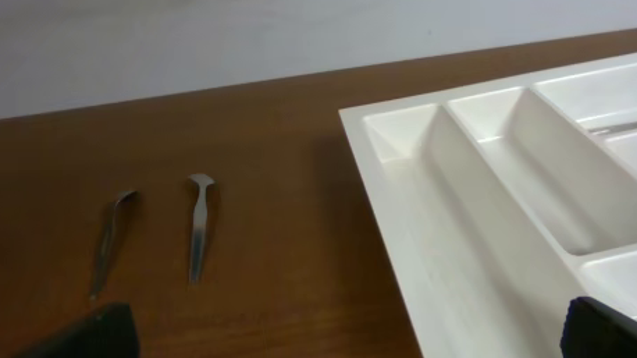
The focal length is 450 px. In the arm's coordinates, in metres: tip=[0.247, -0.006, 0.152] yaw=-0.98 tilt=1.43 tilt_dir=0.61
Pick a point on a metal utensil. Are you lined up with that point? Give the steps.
Metal utensil: pixel (103, 254)
Where the gripper would land if lowered vertically: below the picture
Offset right in the picture ≈ -0.219 m
Offset up in the picture ≈ 0.196 m
Picture right, in the arm's axes = (cos(yaw), sin(yaw)) = (cos(-0.98), sin(-0.98)) = (0.557, -0.830)
Picture up, in the arm's axes = (-sin(yaw), cos(yaw)) = (0.830, 0.557)
Move = offset right × picture right + offset up × picture up = -0.219 × (0.557, -0.830) + 0.196 × (0.830, 0.557) = (0.041, 0.291) m
New position = tip + move = (0.247, -0.006) + (0.041, 0.291) = (0.288, 0.285) m
Length of the move = √(0.041² + 0.291²) = 0.294 m
Lined up (within 0.02 m)? 0.294 ≥ 0.02, so no
